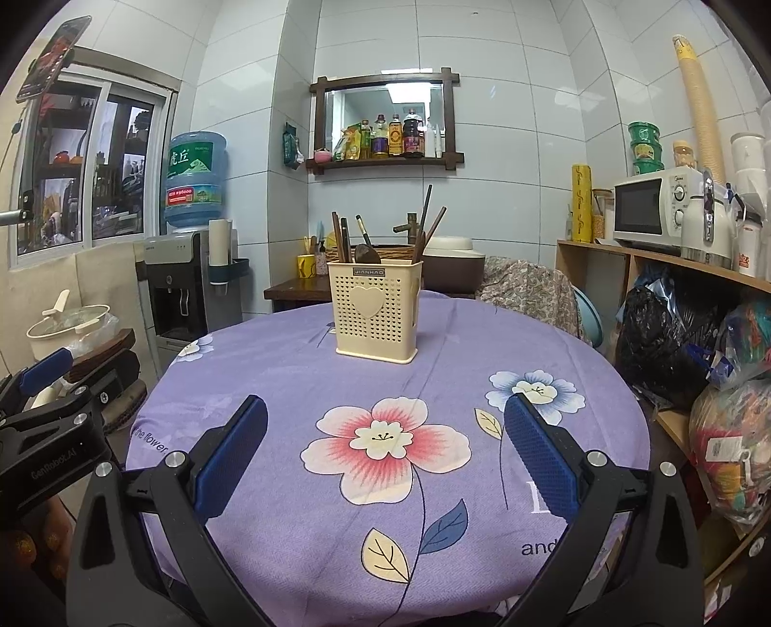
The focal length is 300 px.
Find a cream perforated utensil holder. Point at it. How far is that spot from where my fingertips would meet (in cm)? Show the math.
Where the fingertips would meet: at (388, 393), depth ≈ 12.9 cm
Cream perforated utensil holder: at (373, 299), depth ≈ 44.6 cm
Ahead = object depth - fingertip depth = 44.6 - 12.9 = 31.7 cm
Right of the fingertips ≈ -2.0 cm
Down from the fingertips ≈ -5.5 cm
Total distance = √(ahead² + right² + down²) = √(31.7² + (-2.0)² + (-5.5)²) = 32.2 cm
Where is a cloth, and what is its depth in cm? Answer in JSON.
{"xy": [338, 525], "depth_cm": 17.9}
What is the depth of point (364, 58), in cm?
117.0
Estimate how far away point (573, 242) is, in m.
1.111
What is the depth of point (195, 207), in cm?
89.4
